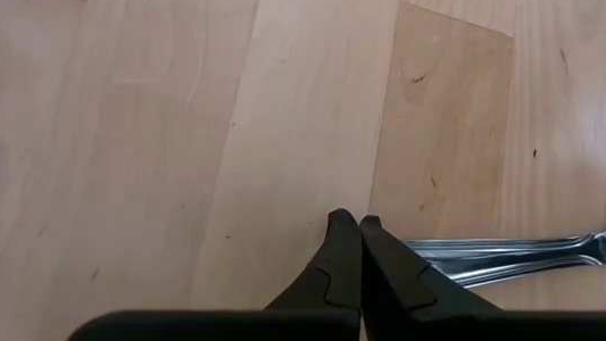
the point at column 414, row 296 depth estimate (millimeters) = 62
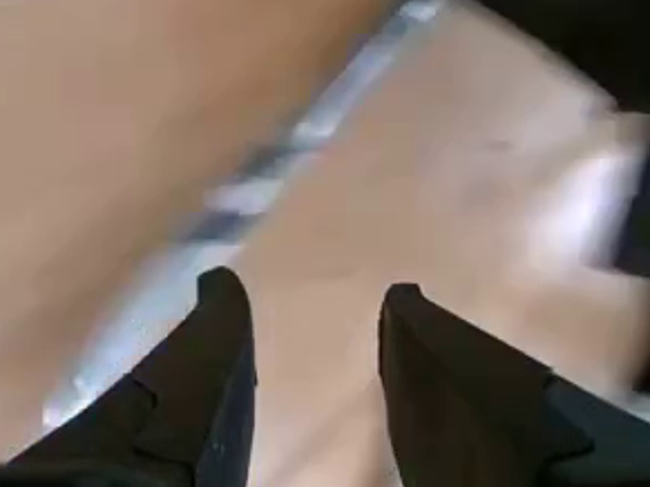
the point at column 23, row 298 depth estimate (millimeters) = 170
